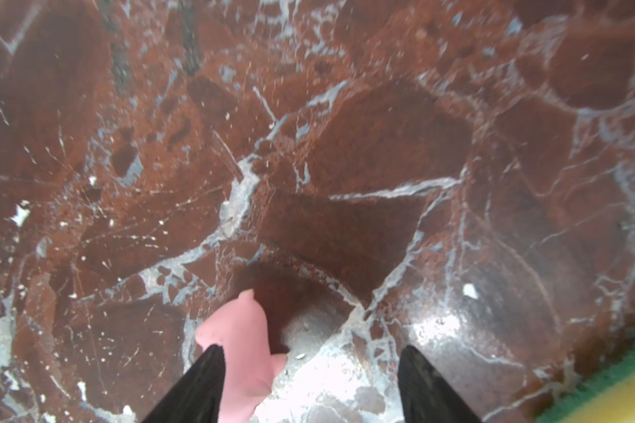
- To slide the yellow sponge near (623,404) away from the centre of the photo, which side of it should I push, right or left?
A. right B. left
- B
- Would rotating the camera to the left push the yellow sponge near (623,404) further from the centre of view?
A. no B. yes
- B
